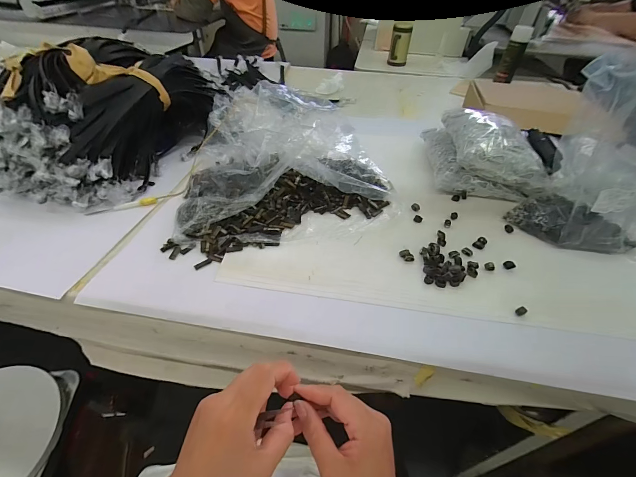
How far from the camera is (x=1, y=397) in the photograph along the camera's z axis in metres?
0.594

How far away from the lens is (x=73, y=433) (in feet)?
2.161

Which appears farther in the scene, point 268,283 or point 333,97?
point 333,97

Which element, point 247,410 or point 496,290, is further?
point 496,290

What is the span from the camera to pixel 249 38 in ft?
5.324

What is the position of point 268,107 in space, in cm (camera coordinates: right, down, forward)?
(-11.2, -29.6, 68.5)

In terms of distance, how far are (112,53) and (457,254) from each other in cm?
93.4

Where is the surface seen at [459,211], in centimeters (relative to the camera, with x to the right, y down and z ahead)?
(29.6, -5.5, 63.3)

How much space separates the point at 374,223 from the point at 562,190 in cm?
39.9

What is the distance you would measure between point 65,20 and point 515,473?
2.575 m

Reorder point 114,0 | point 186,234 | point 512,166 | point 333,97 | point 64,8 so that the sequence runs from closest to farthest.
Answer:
point 186,234
point 512,166
point 333,97
point 64,8
point 114,0

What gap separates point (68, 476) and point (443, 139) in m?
1.099

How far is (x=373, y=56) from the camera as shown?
1605 mm

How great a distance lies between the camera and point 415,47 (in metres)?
1.543

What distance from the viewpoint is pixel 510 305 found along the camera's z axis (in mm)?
457

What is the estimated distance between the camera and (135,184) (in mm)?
673

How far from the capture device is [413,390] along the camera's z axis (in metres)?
0.432

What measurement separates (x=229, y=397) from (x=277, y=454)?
71 millimetres

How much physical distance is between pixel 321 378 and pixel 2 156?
73.7 cm

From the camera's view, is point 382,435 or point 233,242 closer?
point 382,435

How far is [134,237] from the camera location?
555mm

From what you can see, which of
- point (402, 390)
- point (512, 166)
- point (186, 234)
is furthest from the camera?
point (512, 166)

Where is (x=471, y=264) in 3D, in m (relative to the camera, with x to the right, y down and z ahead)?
(0.263, 0.044, 0.519)
